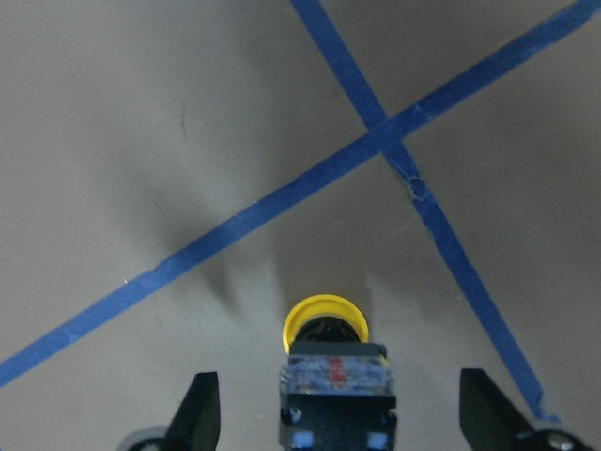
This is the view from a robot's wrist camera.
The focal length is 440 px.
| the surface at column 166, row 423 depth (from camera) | 21.1 cm |
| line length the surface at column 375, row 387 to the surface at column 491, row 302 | 9.5 cm |
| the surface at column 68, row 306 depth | 20.0 cm |
